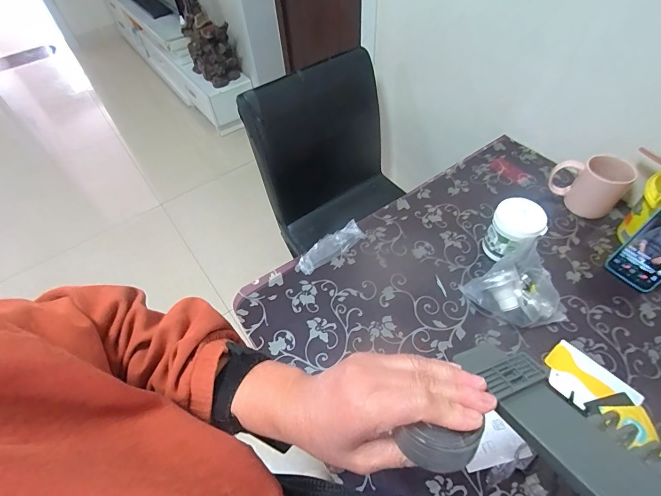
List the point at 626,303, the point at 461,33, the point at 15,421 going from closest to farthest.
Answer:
the point at 15,421 → the point at 626,303 → the point at 461,33

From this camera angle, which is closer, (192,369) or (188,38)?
(192,369)

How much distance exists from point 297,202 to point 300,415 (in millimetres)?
1022

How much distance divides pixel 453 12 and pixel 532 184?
574 millimetres

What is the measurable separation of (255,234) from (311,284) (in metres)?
1.235

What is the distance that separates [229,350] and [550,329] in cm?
55.4

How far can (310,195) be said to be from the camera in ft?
4.067

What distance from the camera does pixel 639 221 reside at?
0.653 metres

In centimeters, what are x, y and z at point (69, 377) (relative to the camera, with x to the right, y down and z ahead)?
(-14.3, 7.0, 19.5)

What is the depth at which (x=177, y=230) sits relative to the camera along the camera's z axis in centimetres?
186.7

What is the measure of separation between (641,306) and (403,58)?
0.966 m

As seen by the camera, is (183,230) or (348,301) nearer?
(348,301)

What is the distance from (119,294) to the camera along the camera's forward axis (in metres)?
0.309

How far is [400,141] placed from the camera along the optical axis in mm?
1308

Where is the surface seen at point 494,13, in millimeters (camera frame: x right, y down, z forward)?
(441, -630, 957)

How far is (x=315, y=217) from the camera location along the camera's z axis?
1171mm

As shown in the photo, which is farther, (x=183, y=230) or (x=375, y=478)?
(x=183, y=230)

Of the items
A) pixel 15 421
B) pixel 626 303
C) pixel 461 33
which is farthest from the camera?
pixel 461 33

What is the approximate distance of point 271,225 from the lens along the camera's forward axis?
183.8cm

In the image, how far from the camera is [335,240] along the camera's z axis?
0.733m

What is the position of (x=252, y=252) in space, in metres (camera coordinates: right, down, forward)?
(-0.409, 0.023, 1.861)

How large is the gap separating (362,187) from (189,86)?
1.595 metres

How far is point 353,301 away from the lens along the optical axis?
0.662 metres
